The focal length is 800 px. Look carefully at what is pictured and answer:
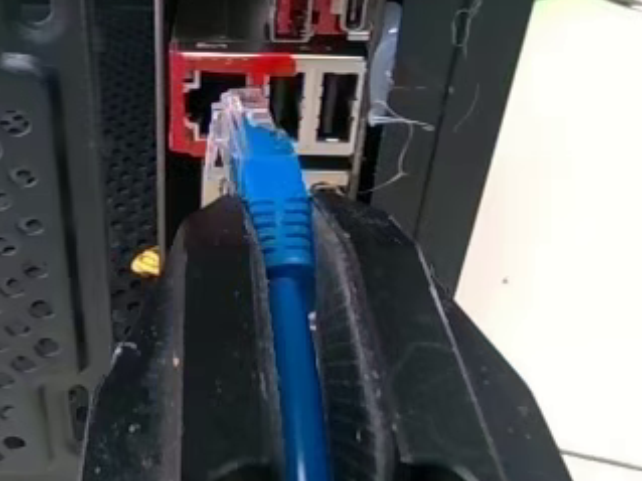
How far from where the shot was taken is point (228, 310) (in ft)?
0.229

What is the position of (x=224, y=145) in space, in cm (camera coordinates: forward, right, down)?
(13.3, -1.6, -1.6)

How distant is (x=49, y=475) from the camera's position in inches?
7.55

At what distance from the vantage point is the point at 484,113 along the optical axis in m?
0.130

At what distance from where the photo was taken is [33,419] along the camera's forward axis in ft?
0.580

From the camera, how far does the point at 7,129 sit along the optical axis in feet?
0.421

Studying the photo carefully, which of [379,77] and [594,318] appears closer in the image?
[379,77]

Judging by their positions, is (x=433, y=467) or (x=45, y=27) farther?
(x=45, y=27)

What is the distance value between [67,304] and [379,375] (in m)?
0.104

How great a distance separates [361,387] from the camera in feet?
0.222

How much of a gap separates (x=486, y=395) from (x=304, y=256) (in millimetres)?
29

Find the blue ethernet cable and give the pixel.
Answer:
(270,196)

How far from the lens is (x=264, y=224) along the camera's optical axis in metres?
0.096

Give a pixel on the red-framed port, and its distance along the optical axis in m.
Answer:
[212,93], 0.140 m

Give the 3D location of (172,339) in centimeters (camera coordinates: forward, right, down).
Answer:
(6.8, -1.3, 0.8)

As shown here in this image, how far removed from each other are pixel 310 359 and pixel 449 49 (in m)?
0.061

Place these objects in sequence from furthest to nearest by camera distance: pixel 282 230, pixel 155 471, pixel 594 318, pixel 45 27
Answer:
pixel 594 318 → pixel 45 27 → pixel 282 230 → pixel 155 471

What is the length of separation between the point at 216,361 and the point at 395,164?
0.253 feet

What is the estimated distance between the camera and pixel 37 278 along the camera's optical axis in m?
0.149
